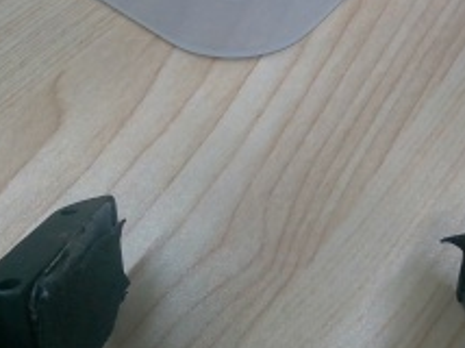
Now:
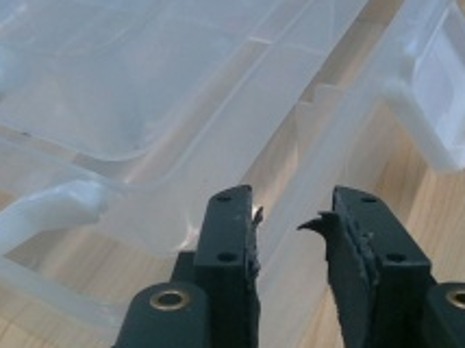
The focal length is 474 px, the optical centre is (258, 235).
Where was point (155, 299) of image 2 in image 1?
on the gripper
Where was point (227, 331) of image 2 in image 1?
on the gripper
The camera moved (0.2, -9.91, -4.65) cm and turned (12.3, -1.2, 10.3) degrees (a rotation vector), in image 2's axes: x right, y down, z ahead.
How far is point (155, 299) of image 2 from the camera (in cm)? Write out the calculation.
Same point in image 1: it moves with the camera, so can't triangulate
Estimated depth ≈ 7.7 cm
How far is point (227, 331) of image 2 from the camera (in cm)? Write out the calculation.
Same point in image 1: it moves with the camera, so can't triangulate
Estimated depth ≈ 8.3 cm
